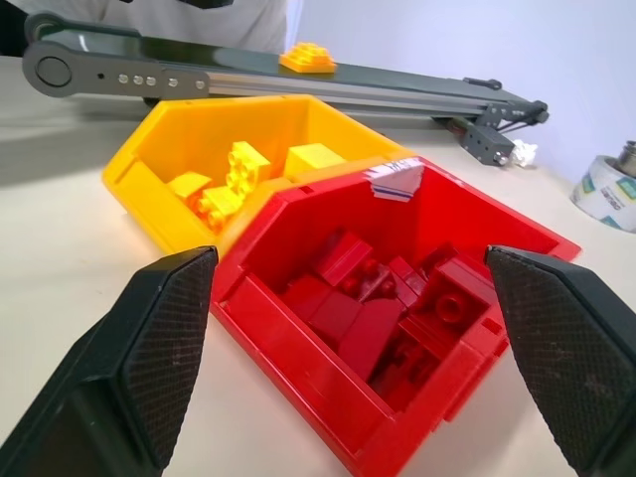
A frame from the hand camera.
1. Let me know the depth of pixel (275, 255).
198 millimeters.
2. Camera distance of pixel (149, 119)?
243 millimeters.
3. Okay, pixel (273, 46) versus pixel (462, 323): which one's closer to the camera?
Pixel (462, 323).
